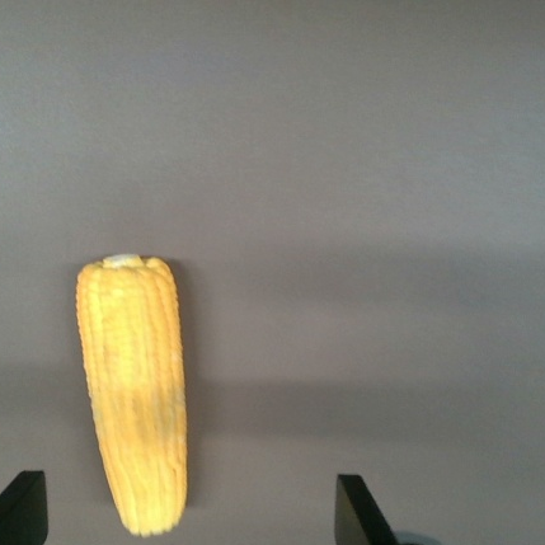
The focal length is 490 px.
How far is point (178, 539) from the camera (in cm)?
31.5
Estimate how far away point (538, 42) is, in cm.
25.1
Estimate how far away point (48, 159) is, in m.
0.260
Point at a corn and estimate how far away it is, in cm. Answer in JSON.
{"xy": [127, 291], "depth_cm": 23.5}
